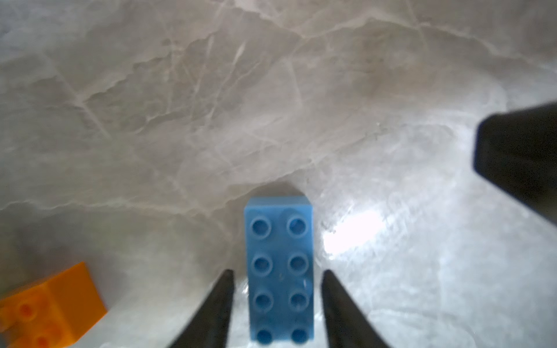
Prompt: lateral offset of the orange square brick @ [49, 313] from the end effector's fingertips.
Response: 11.1 cm left

Prompt: How much distance separates the camera from the blue brick @ [277, 218]?
Response: about 9.0 cm

Prompt: Calculate the end-effector-frame translation, excluding approach, that aligns the gripper with the blue brick @ [277, 218].
Response: 0.0 cm left; 3.0 cm up

Prompt: Find the gripper-frame vertical offset from the pointing axis to the orange square brick @ [49, 313].
Response: 1.2 cm down

